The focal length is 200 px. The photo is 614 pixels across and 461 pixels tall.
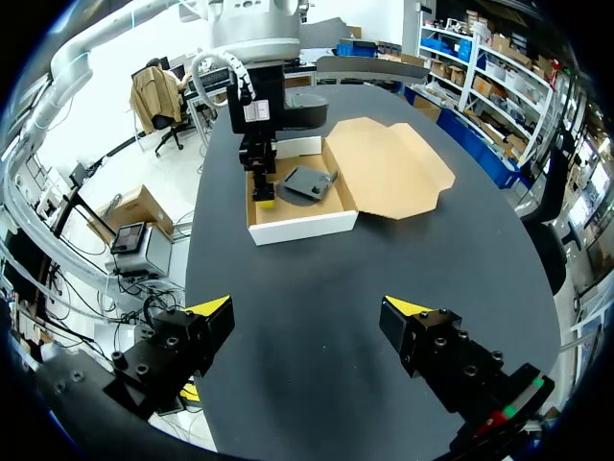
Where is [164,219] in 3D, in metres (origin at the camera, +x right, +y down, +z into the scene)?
(-0.991, -0.079, 1.128)

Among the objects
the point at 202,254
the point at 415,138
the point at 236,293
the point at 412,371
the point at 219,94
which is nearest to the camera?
the point at 412,371

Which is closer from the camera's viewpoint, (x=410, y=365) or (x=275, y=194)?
(x=410, y=365)

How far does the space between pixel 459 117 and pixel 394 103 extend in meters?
2.180

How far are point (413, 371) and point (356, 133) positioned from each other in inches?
14.79

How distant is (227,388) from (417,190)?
359 mm

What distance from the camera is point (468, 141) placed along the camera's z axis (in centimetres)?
162.5

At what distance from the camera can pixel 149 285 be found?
2.762ft

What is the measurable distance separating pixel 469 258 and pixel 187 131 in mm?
3104

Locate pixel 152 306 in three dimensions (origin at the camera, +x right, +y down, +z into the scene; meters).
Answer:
(-0.856, 0.413, 0.796)

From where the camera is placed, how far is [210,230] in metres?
0.297

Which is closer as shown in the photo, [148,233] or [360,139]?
[360,139]

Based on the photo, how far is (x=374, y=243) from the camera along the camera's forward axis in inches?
10.74

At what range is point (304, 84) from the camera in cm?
126.8

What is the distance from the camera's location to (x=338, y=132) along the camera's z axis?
0.359 metres

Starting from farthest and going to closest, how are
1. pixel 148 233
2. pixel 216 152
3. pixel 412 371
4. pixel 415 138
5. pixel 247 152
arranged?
pixel 148 233, pixel 216 152, pixel 415 138, pixel 247 152, pixel 412 371

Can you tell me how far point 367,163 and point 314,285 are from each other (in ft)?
0.659

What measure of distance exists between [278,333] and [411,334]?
176mm

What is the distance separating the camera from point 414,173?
0.898 feet

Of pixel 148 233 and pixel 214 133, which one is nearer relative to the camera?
pixel 214 133

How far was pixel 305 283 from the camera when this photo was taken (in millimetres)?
246

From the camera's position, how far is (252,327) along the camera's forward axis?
0.215 m

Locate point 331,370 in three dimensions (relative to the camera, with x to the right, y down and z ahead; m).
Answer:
(0.025, 0.154, 0.185)
